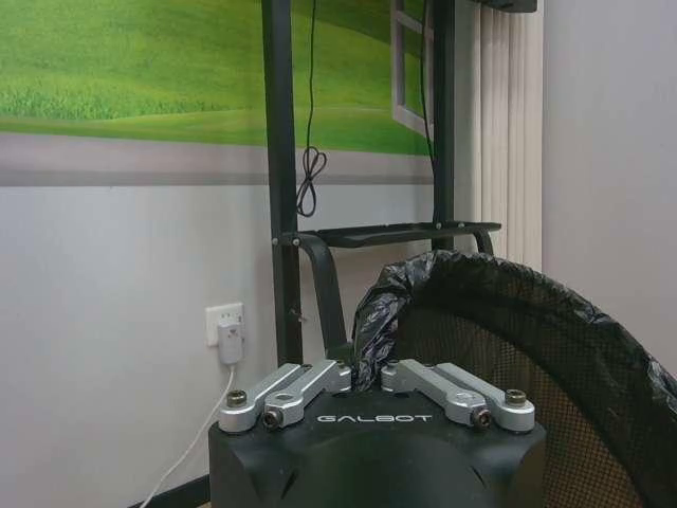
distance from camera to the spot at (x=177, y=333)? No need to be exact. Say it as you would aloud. Eighty-four centimetres.
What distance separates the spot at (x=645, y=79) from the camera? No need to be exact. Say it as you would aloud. One hundred fifteen centimetres.
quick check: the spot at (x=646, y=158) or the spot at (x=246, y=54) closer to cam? The spot at (x=246, y=54).
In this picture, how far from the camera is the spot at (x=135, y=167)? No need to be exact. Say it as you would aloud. Seventy-seven centimetres.
